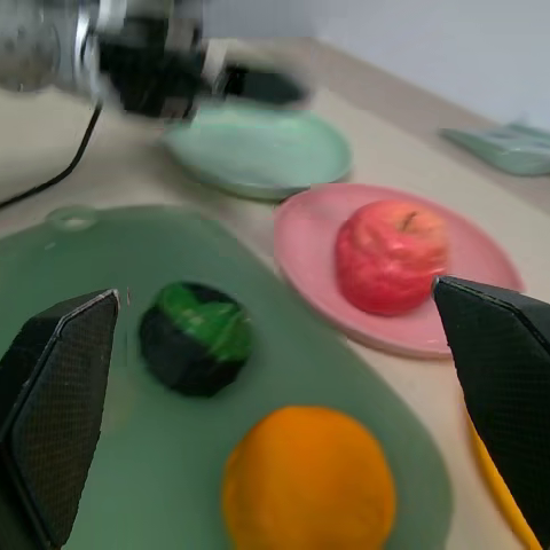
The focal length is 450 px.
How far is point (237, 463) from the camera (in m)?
0.185
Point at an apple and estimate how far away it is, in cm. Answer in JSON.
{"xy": [391, 253], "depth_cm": 28.7}
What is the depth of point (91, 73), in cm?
28.9
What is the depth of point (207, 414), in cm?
24.6
